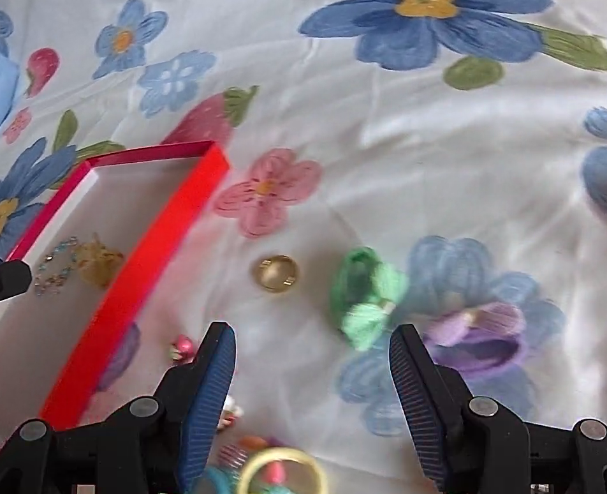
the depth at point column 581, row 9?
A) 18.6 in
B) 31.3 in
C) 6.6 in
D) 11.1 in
D)
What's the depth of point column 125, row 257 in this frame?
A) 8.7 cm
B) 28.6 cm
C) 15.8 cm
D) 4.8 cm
B)
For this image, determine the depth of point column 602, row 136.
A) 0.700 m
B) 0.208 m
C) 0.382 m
B)
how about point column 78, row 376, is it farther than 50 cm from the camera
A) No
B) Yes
A)
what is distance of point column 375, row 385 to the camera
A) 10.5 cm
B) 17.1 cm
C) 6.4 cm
B)
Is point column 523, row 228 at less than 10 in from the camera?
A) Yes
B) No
A)
